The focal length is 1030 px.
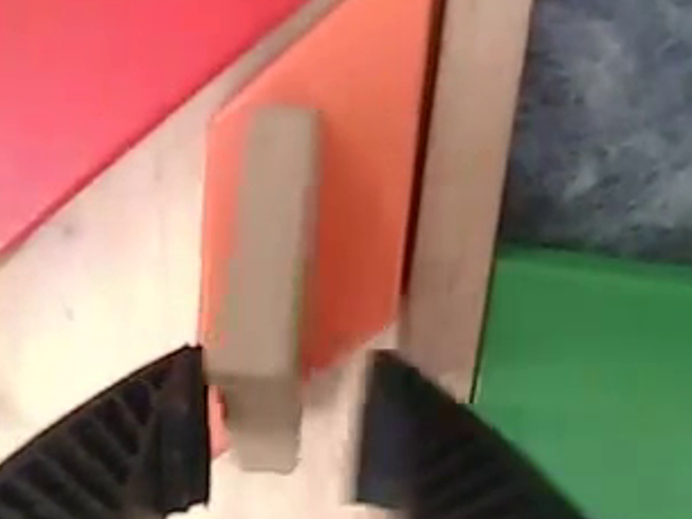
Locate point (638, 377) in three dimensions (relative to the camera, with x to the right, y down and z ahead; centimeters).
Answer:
(3.6, 1.5, 13.3)

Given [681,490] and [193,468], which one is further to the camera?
[681,490]

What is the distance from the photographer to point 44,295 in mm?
139

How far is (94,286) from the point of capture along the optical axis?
138 mm

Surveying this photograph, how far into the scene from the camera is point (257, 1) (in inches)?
4.67

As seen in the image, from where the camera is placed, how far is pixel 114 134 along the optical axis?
12.3 centimetres

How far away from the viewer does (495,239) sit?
13.5cm

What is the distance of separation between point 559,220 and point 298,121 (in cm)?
4.0

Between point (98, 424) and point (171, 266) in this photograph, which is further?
point (171, 266)

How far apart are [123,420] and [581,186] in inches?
2.57

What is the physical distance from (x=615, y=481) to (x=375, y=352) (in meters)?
0.04

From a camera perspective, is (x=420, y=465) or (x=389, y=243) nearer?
(x=420, y=465)

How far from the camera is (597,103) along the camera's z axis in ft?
0.43

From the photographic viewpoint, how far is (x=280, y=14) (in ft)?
0.39

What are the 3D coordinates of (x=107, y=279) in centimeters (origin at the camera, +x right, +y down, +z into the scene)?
(-3.2, 0.3, 13.8)

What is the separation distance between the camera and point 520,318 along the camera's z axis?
13.1 centimetres

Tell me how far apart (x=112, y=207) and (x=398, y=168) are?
0.04 metres

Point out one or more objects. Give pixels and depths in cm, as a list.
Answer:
- green square (627,388): 13.3 cm
- orange triangle (366,112): 12.3 cm
